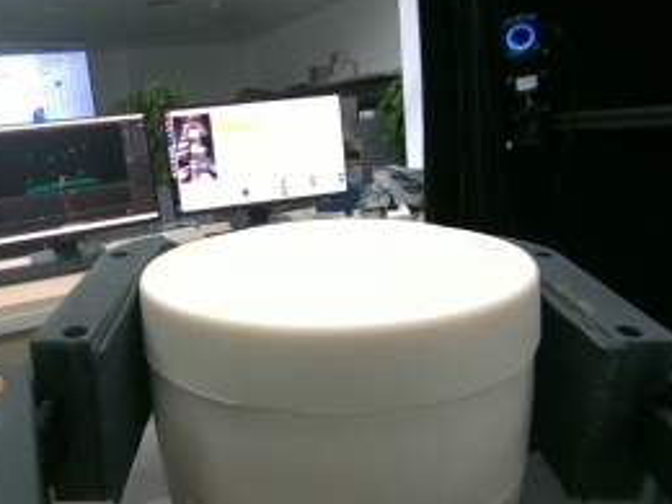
| sensor-to-point at [275, 73] distance | 19.6 feet |
| the point at [461, 220] distance from lens | 4.6 feet |
| the point at [140, 52] observed depth | 17.2 feet |
| the point at [569, 156] z-depth | 3.8 feet |
| distance from camera to the point at [556, 78] | 3.7 feet |
